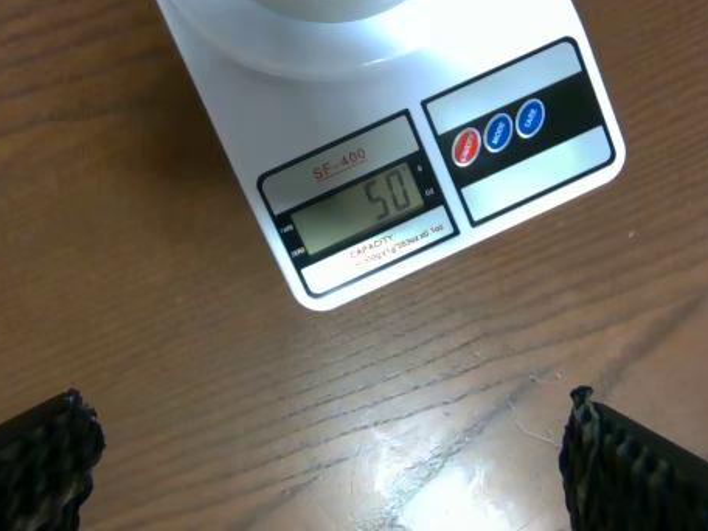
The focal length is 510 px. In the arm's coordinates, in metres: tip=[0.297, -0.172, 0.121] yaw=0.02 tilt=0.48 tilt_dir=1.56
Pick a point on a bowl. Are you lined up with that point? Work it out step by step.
Bowl: at (311, 5)
Spot straight below the gripper: (327, 334)
Error right in the picture ~ -0.006 m
Error up in the picture ~ 0.109 m
Picture right, in the arm's axes = (cos(yaw), sin(yaw)) = (cos(0.02), sin(0.02)) = (1.000, 0.020)
Picture up, in the arm's axes = (-sin(yaw), cos(yaw)) = (-0.020, 1.000)
Move = error right * picture right + error up * picture up = -0.006 * (1.000, 0.020) + 0.109 * (-0.020, 1.000) = (-0.008, 0.109) m
New position = tip + move = (0.297, -0.172) + (-0.008, 0.109) = (0.289, -0.063) m
Distance to move = sqrt((-0.008)**2 + 0.109**2) = 0.109 m
Lined up (within 0.02 m)? 0.109 >= 0.02, so no
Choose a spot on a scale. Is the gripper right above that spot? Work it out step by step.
Scale: at (415, 121)
Spot straight below the gripper: (327, 334)
Error right in the picture ~ 0.034 m
Error up in the picture ~ 0.088 m
Picture right, in the arm's axes = (cos(yaw), sin(yaw)) = (cos(0.02), sin(0.02)) = (1.000, 0.020)
Picture up, in the arm's axes = (-sin(yaw), cos(yaw)) = (-0.020, 1.000)
Move = error right * picture right + error up * picture up = 0.034 * (1.000, 0.020) + 0.088 * (-0.020, 1.000) = (0.032, 0.089) m
New position = tip + move = (0.297, -0.172) + (0.032, 0.089) = (0.329, -0.083) m
Distance to move = sqrt(0.032**2 + 0.089**2) = 0.095 m
Lined up (within 0.02 m)? 0.095 >= 0.02, so no
